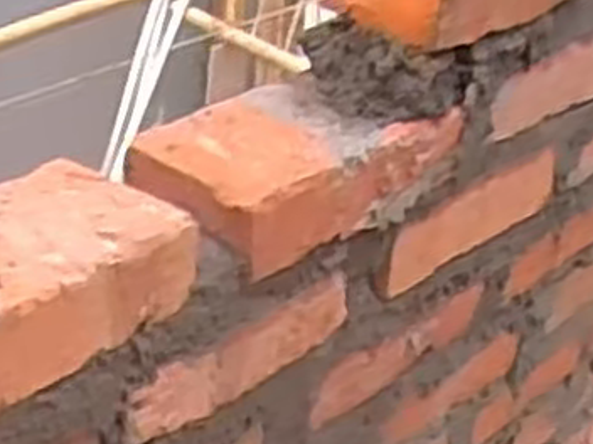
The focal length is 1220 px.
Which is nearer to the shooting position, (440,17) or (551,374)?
(440,17)

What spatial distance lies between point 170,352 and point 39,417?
67 mm

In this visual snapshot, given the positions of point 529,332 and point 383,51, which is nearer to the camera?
point 383,51

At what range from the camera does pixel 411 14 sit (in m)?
0.55

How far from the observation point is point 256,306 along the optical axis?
524mm

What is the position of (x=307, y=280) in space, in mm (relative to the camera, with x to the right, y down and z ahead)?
(5, 26, 541)

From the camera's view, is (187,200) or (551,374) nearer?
(187,200)

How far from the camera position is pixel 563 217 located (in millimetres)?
724

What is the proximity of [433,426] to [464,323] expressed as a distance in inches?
2.76

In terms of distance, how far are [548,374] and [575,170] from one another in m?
0.17

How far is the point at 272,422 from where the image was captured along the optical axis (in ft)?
1.87

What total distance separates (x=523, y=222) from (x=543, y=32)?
117 mm

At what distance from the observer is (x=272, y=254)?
0.51 metres

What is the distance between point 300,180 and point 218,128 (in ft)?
0.19

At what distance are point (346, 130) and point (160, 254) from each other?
0.404ft

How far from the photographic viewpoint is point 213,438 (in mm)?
534

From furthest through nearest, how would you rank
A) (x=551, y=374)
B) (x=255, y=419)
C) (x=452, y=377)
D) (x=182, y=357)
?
1. (x=551, y=374)
2. (x=452, y=377)
3. (x=255, y=419)
4. (x=182, y=357)

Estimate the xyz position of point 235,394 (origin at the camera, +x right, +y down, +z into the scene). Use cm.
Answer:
(-2.7, 7.5, 53.0)

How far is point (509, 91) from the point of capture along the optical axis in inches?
24.25

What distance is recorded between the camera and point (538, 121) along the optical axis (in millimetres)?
655

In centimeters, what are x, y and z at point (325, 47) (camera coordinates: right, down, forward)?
(1.4, -8.5, 59.8)

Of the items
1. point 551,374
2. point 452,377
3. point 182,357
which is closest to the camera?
point 182,357

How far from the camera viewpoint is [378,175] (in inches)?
21.58
